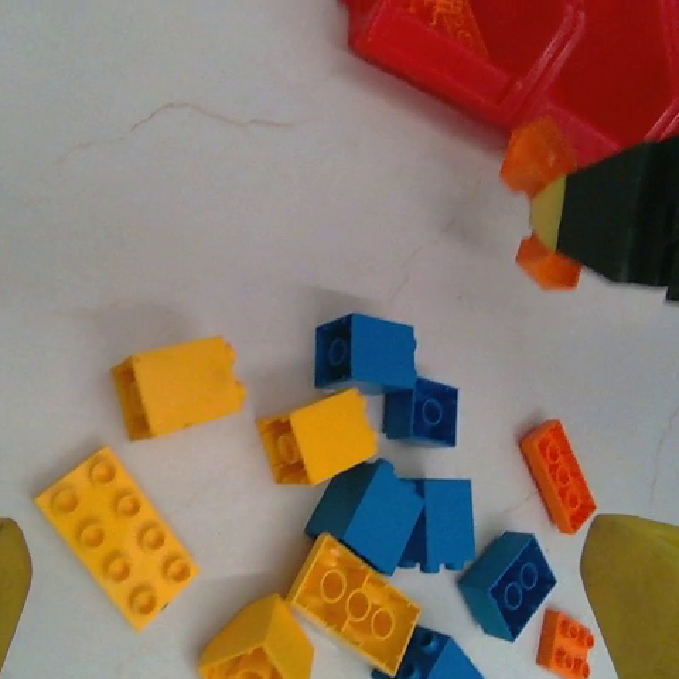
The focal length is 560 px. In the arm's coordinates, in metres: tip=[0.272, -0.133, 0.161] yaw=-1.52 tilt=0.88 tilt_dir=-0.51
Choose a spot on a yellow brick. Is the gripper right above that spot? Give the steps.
Yellow brick: at (98, 508)
Spot straight below the gripper: (104, 516)
Offset right in the image: about -0.003 m
Offset up in the image: about 0.003 m
Image right, in the arm's axes = (cos(yaw), sin(yaw)) = (cos(-1.52), sin(-1.52)) = (0.051, -0.999)
Image up, in the arm's axes = (-sin(yaw), cos(yaw)) = (0.999, 0.051)
Move = offset right * image right + offset up * image up = -0.003 * (0.051, -0.999) + 0.003 * (0.999, 0.051) = (0.003, 0.003) m
Goal = tip + move = (0.272, -0.133) + (0.003, 0.003) = (0.275, -0.130) m
Length of the move = sqrt(0.003^2 + 0.003^2) = 0.004 m
Lined up (within 0.02 m)? 0.004 < 0.02, so yes
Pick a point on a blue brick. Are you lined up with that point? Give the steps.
Blue brick: at (368, 508)
Spot straight below the gripper: (104, 516)
Offset right in the image: about 0.107 m
Offset up in the image: about 0.001 m
Image right, in the arm's axes = (cos(yaw), sin(yaw)) = (cos(-1.52), sin(-1.52)) = (0.051, -0.999)
Image up, in the arm's axes = (-sin(yaw), cos(yaw)) = (0.999, 0.051)
Move = offset right * image right + offset up * image up = 0.107 * (0.051, -0.999) + 0.001 * (0.999, 0.051) = (0.006, -0.107) m
Goal = tip + move = (0.272, -0.133) + (0.006, -0.107) = (0.278, -0.240) m
Length of the move = sqrt(0.006^2 + (-0.107)^2) = 0.107 m
Lined up (within 0.02 m)? 0.107 >= 0.02, so no
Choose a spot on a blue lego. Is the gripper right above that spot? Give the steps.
Blue lego: at (509, 580)
Spot straight below the gripper: (104, 516)
Offset right in the image: about 0.209 m
Offset up in the image: about -0.040 m
Image right, in the arm's axes = (cos(yaw), sin(yaw)) = (cos(-1.52), sin(-1.52)) = (0.051, -0.999)
Image up, in the arm's axes = (-sin(yaw), cos(yaw)) = (0.999, 0.051)
Move = offset right * image right + offset up * image up = 0.209 * (0.051, -0.999) + (-0.040) * (0.999, 0.051) = (-0.029, -0.211) m
Goal = tip + move = (0.272, -0.133) + (-0.029, -0.211) = (0.243, -0.344) m
Length of the move = sqrt((-0.029)^2 + (-0.211)^2) = 0.213 m
Lined up (within 0.02 m)? 0.213 >= 0.02, so no
